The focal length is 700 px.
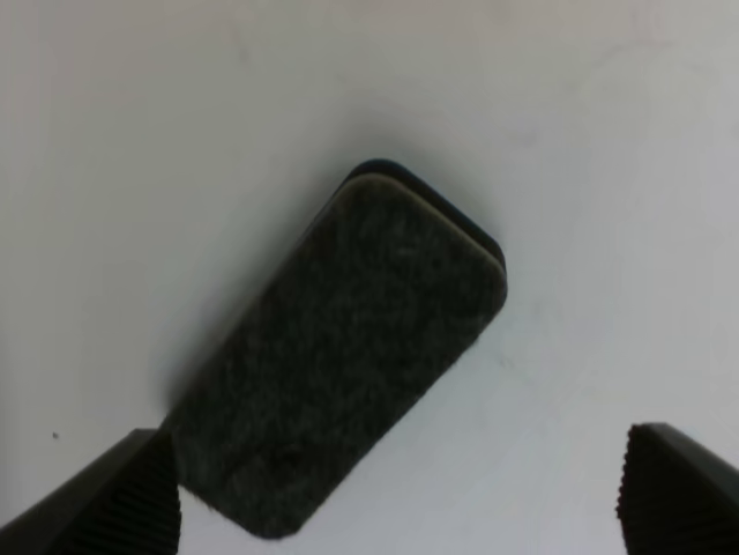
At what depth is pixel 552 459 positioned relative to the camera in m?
0.202

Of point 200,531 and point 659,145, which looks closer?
point 659,145

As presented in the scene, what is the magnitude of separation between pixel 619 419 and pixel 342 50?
0.123 meters

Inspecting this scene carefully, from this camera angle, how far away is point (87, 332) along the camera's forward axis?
20.5 cm

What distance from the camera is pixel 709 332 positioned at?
182 mm

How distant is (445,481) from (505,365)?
0.140 feet

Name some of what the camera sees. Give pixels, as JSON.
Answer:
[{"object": "dark grey eraser", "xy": [348, 348]}]

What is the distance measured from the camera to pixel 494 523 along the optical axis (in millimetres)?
213

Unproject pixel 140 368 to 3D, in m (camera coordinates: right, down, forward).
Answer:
(-0.067, 0.028, 0.209)

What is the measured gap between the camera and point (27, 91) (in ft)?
0.586

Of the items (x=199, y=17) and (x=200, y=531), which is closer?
(x=199, y=17)

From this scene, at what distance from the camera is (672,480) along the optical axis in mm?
95

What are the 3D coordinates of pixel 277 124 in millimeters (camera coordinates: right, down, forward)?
(-23, -37, 178)

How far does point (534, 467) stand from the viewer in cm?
20.4

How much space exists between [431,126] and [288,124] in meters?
0.036

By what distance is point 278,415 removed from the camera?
185 millimetres

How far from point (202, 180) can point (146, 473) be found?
99mm
